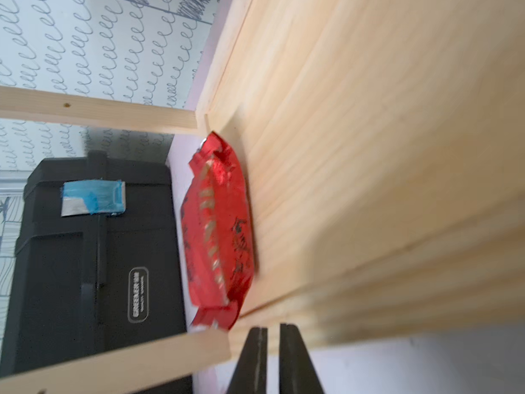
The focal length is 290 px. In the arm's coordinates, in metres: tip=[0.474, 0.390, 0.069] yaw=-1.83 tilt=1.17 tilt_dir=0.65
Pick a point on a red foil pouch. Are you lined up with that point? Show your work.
Red foil pouch: pixel (215, 216)
Where the gripper would land if lowered straight down: (320, 329)
Gap right in the picture ≈ -0.054 m
Gap up in the picture ≈ 0.039 m
Picture right, in the arm's axes = (cos(yaw), sin(yaw)) = (cos(-1.83), sin(-1.83)) = (-0.256, -0.967)
Picture up, in the arm's axes = (-sin(yaw), cos(yaw)) = (0.967, -0.256)
Move = gap right × picture right + gap up × picture up = -0.054 × (-0.256, -0.967) + 0.039 × (0.967, -0.256) = (0.052, 0.042) m
New position = tip + move = (0.474, 0.390) + (0.052, 0.042) = (0.526, 0.432) m
Distance to move = √(0.052² + 0.042²) = 0.067 m
Lined up (within 0.02 m)? 0.067 ≥ 0.02, so no
